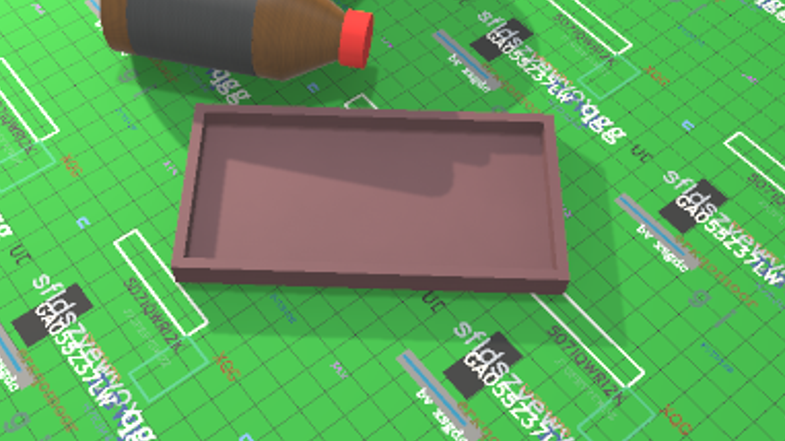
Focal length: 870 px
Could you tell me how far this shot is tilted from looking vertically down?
33 degrees
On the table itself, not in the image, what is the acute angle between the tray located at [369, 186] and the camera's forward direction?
86 degrees
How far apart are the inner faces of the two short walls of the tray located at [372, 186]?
7.3 inches
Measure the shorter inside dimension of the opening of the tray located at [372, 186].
3.6 inches
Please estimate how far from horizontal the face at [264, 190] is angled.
0 degrees
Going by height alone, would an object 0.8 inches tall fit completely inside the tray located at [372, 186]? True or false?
False
